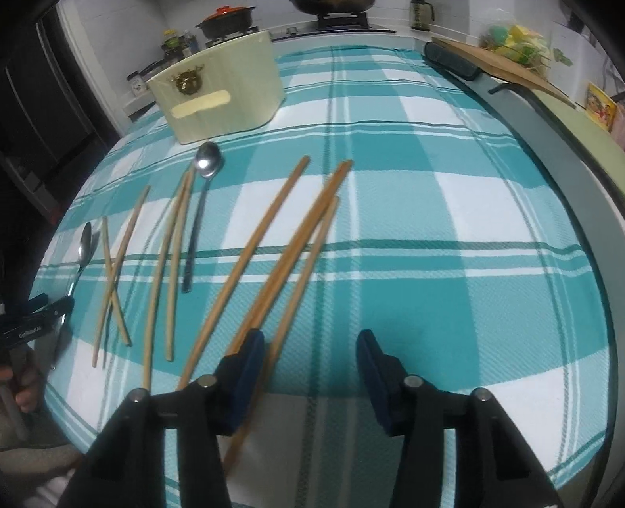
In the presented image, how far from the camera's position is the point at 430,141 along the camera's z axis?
0.215 metres

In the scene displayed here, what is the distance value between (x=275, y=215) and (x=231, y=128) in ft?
0.602

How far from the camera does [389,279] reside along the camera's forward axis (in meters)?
0.144

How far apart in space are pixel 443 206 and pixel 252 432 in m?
0.201

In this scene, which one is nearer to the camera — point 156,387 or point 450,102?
point 156,387

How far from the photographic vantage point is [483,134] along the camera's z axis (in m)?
0.219

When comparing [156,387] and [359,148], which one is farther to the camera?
[359,148]

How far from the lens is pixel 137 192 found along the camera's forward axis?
0.265m

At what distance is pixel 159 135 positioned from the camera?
1.201 ft

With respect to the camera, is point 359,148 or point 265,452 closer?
point 265,452

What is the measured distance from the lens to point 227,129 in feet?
0.927

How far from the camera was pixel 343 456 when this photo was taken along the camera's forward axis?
0.092m

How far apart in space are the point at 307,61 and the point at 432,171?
508 mm

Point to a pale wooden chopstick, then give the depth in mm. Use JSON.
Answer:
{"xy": [305, 274], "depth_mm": 155}

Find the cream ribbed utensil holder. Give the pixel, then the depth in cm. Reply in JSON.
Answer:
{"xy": [217, 102], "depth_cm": 24.6}

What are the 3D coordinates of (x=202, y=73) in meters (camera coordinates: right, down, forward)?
(-0.128, -0.216, 0.207)

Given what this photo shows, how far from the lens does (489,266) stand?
0.135m

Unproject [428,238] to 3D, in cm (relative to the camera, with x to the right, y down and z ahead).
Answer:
(8.0, -1.1, 15.5)

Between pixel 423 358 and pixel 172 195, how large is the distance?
277 millimetres
